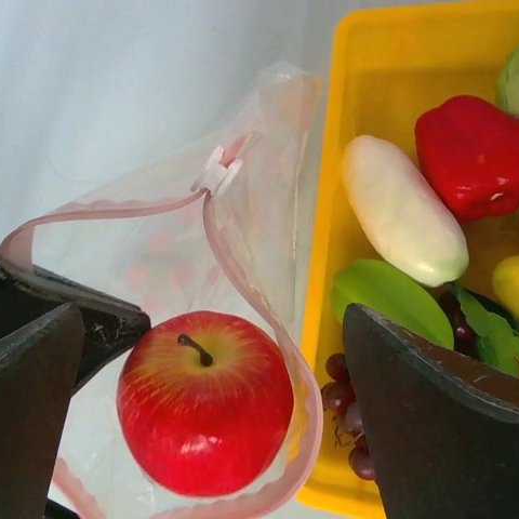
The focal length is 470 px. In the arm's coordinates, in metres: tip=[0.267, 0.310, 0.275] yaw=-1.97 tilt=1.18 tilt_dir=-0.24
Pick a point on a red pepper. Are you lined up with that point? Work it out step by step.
Red pepper: at (478, 146)
Where the gripper would land if it went straight down: (261, 334)
Offset right in the picture ≈ 0.121 m
Offset up in the picture ≈ 0.137 m
Picture right, in the arm's axes = (cos(yaw), sin(yaw)) = (cos(-1.97), sin(-1.97)) = (-0.389, -0.921)
Picture up, in the arm's axes = (-sin(yaw), cos(yaw)) = (0.921, -0.389)
Move = offset right × picture right + offset up × picture up = 0.121 × (-0.389, -0.921) + 0.137 × (0.921, -0.389) = (0.079, -0.165) m
Target = tip + move = (0.267, 0.310) + (0.079, -0.165) = (0.346, 0.145) m
Distance to move = √(0.079² + (-0.165)²) = 0.183 m
Lined up (within 0.02 m)? 0.183 ≥ 0.02, so no
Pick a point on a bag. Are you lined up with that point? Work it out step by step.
Bag: at (176, 238)
Where the gripper would land if it went straight down: (261, 334)
Offset right in the picture ≈ -0.130 m
Offset up in the picture ≈ 0.115 m
Picture right, in the arm's axes = (cos(yaw), sin(yaw)) = (cos(-1.97), sin(-1.97)) = (-0.389, -0.921)
Picture up, in the arm's axes = (-sin(yaw), cos(yaw)) = (0.921, -0.389)
Move = offset right × picture right + offset up × picture up = -0.130 × (-0.389, -0.921) + 0.115 × (0.921, -0.389) = (0.156, 0.075) m
Target = tip + move = (0.267, 0.310) + (0.156, 0.075) = (0.423, 0.385) m
Distance to move = √(0.156² + 0.075²) = 0.173 m
Lined up (within 0.02 m)? 0.173 ≥ 0.02, so no
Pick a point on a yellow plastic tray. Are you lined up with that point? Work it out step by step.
Yellow plastic tray: at (417, 54)
Where the gripper would land if it went straight down: (261, 334)
Offset right in the picture ≈ 0.096 m
Offset up in the picture ≈ 0.246 m
Picture right, in the arm's axes = (cos(yaw), sin(yaw)) = (cos(-1.97), sin(-1.97)) = (-0.389, -0.921)
Picture up, in the arm's axes = (-sin(yaw), cos(yaw)) = (0.921, -0.389)
Move = offset right × picture right + offset up × picture up = 0.096 × (-0.389, -0.921) + 0.246 × (0.921, -0.389) = (0.189, -0.184) m
Target = tip + move = (0.267, 0.310) + (0.189, -0.184) = (0.456, 0.126) m
Distance to move = √(0.189² + (-0.184)²) = 0.264 m
Lined up (within 0.02 m)? 0.264 ≥ 0.02, so no
